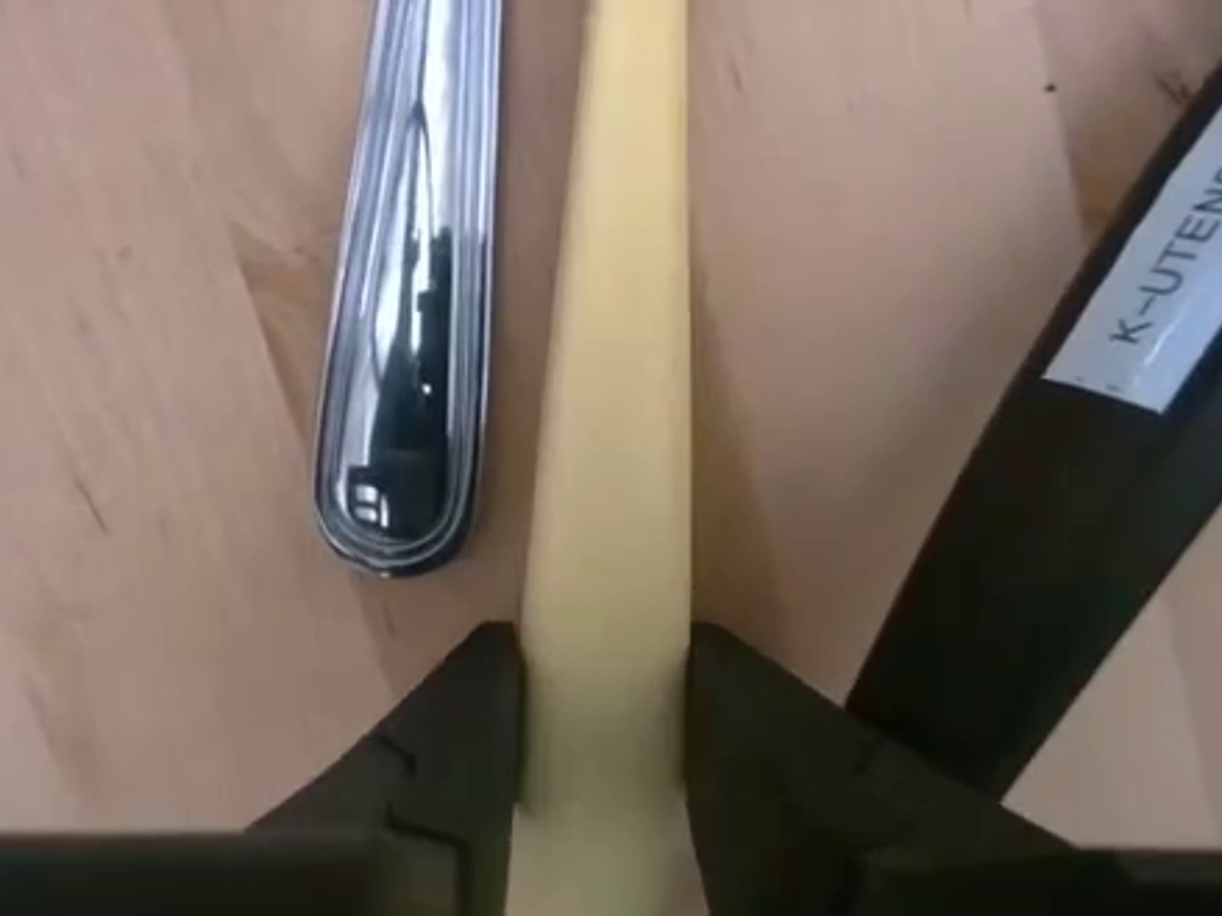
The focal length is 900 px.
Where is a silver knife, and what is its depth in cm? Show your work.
Location: (410, 310)
Edges: (335, 279), (491, 292)
Size in pixels = √((491 - 335)² + (292 - 279)²) = 157 px
Physical size ≈ 1.7 cm
Depth = focal length × physical size / size in pixels = 900 × 1.7 / 157 = 9.7 cm
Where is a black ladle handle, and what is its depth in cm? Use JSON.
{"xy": [1148, 366], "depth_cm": 6.9}
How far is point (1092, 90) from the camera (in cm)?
9.5
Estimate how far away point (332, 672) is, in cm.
11.1
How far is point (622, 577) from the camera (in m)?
0.096
